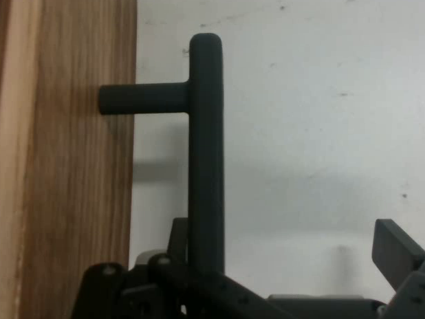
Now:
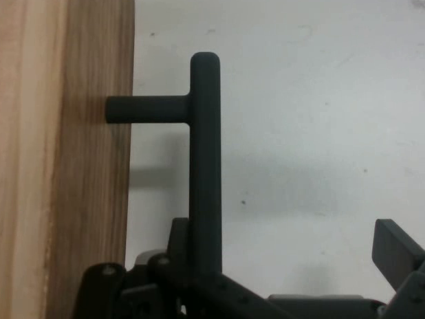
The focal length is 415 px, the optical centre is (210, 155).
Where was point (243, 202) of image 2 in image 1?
[405, 195]
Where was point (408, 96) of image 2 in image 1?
out of view
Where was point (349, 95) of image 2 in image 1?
out of view
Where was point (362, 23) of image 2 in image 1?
out of view
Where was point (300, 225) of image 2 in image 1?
out of view
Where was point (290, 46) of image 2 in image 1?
out of view
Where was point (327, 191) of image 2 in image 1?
out of view
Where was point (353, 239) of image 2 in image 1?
out of view
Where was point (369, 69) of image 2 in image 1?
out of view
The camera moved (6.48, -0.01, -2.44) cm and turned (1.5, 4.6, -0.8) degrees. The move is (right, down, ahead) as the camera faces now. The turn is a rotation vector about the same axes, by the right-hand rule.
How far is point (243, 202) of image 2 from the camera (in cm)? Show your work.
In image 1: (405, 195)
Lens distortion: small
Without the rotation = (405, 195) rotated by (-1.5, -4.6, 0.8) degrees = (366, 207)
Parallax in x = 366 - 243 = 123 px
Pixels from centre = 366 - 210 = 156 px
Depth = (focal length × move right - pixels from centre × move ahead) / parallax = (415 × 6.48 - 156 × (-2.44)) / 123 = (2689.2 - (-380.64)) / 123 = 3069.84 / 123 = 25.0 cm
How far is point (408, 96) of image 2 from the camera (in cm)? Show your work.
In image 1: out of view, so can't triangulate
Depth by eye ≈ 26.5 cm
